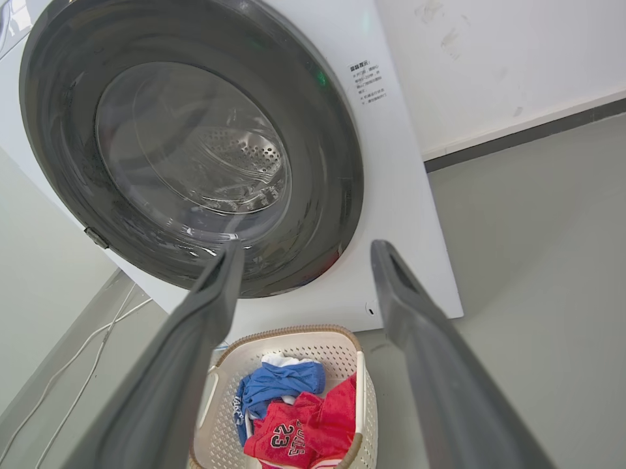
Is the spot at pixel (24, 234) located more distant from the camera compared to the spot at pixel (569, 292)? Yep
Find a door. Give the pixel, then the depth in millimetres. (63, 130), 426 mm
